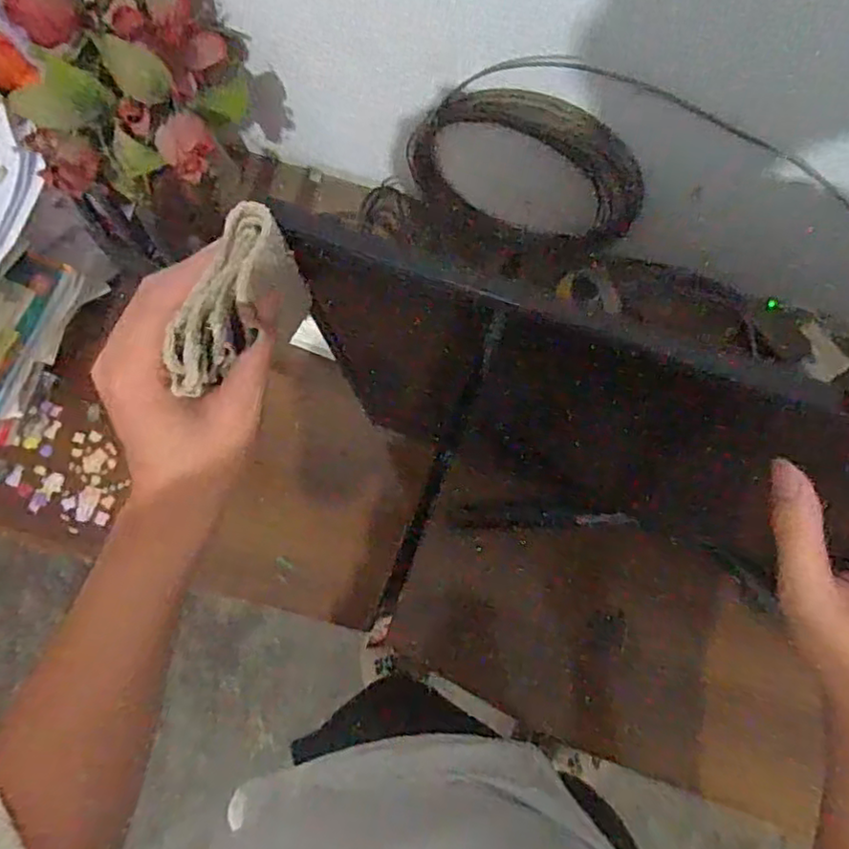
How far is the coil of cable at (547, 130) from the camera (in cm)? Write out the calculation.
Edges: (413, 131), (640, 212)
Physical size ≈ 28.3 cm
Size in pixels = sqrt((640 - 413)^2 + (212 - 131)^2) = 241 px
Focal length ≈ 650 px
Distance = focal length * physical size / size in pixels = 650 * 28.3 / 241 = 76.3 cm
